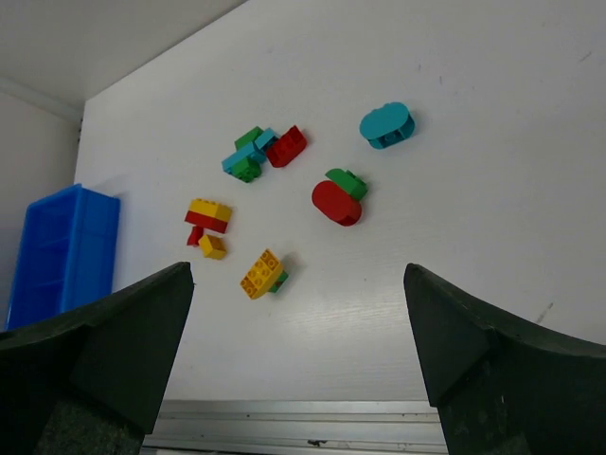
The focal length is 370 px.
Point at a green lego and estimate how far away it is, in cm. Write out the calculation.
Position in the image: (346, 179)
Edges: (331, 169), (365, 195)
Size in pixels = √((365 − 331)² + (195 − 169)²) = 43 px
Actual size ≈ 5.4 cm
Depth = focal length × actual size / size in pixels = 370 × 5.4 / 43 = 46.5 cm
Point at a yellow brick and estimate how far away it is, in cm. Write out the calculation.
Position in the image: (213, 248)
Edges: (199, 243), (226, 250)
Size in pixels = √((226 − 199)² + (250 − 243)²) = 28 px
Actual size ≈ 4.1 cm
Depth = focal length × actual size / size in pixels = 370 × 4.1 / 28 = 54.2 cm
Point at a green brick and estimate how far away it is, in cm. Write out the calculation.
Position in the image: (247, 170)
Edges: (238, 162), (255, 179)
Size in pixels = √((255 − 238)² + (179 − 162)²) = 24 px
Actual size ≈ 3.6 cm
Depth = focal length × actual size / size in pixels = 370 × 3.6 / 24 = 55.5 cm
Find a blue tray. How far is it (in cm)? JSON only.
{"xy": [51, 258], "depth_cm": 78.4}
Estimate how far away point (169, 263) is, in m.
0.636
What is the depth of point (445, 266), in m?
0.410
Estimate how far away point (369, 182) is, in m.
0.481
